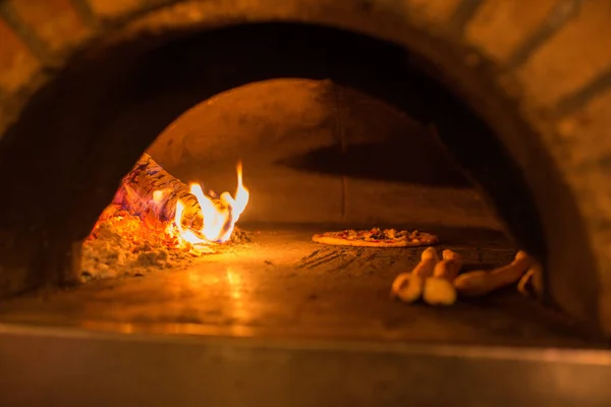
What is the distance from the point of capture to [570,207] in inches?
38.8

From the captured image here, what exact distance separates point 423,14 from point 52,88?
817mm

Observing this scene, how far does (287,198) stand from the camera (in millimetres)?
3025

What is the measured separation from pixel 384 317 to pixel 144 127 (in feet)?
3.01

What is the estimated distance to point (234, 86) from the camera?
1.56 m

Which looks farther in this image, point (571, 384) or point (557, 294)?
point (557, 294)

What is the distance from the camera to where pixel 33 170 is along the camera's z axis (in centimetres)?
128

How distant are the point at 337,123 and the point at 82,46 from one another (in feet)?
5.75

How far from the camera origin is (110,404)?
1022mm

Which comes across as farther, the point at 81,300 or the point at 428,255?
the point at 428,255

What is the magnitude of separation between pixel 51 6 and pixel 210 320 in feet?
2.45

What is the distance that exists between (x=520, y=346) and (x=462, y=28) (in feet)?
1.96

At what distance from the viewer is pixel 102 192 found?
1.53 metres

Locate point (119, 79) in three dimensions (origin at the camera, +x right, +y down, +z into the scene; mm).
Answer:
(-479, -319, 1314)

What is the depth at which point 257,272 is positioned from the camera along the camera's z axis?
66.2 inches

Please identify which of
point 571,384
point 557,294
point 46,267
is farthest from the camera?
point 46,267

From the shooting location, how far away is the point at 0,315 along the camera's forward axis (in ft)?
3.75

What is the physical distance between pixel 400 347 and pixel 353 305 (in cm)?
31

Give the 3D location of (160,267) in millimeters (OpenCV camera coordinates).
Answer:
(-496, 218, 1744)

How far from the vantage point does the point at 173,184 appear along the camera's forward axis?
91.3 inches

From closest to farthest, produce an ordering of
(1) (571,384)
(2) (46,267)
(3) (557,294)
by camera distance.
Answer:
(1) (571,384) → (3) (557,294) → (2) (46,267)

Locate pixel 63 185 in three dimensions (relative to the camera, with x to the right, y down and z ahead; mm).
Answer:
(-656, -48, 1383)

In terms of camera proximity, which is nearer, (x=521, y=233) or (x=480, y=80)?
(x=480, y=80)
